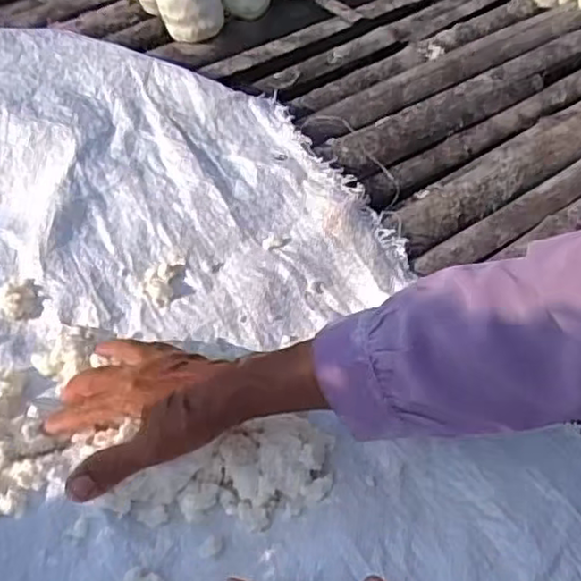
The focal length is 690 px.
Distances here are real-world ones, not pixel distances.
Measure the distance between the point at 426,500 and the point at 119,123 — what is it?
19.43 inches

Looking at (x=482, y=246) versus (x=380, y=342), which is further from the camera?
(x=482, y=246)

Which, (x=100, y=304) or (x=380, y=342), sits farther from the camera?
(x=100, y=304)

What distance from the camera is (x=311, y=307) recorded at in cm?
63.0

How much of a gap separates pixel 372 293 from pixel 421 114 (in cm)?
23.1

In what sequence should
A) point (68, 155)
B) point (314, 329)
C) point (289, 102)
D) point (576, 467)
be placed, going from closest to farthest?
point (576, 467) < point (314, 329) < point (68, 155) < point (289, 102)

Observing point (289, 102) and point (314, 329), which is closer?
point (314, 329)

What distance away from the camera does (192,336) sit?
61.8 centimetres

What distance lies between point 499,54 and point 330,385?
523mm

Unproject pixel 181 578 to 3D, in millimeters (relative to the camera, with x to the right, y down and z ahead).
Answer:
(-73, 195, 494)

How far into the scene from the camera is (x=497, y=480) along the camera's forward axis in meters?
0.477

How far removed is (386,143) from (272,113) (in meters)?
0.127

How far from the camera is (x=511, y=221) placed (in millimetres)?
663

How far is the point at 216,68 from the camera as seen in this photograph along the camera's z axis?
0.818m

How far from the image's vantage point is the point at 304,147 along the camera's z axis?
705mm

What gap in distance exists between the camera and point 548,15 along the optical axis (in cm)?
81.3

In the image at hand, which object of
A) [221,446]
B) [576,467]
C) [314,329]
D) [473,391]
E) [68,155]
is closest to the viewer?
[473,391]

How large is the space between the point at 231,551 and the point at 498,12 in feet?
2.315

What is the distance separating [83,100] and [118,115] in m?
0.048

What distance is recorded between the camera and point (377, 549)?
462 millimetres

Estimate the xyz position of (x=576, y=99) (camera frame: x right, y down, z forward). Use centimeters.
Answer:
(32.9, -21.9, 76.4)

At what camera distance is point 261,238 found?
0.673 metres

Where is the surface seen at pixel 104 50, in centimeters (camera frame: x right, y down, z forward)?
(-21.1, -27.6, 78.7)
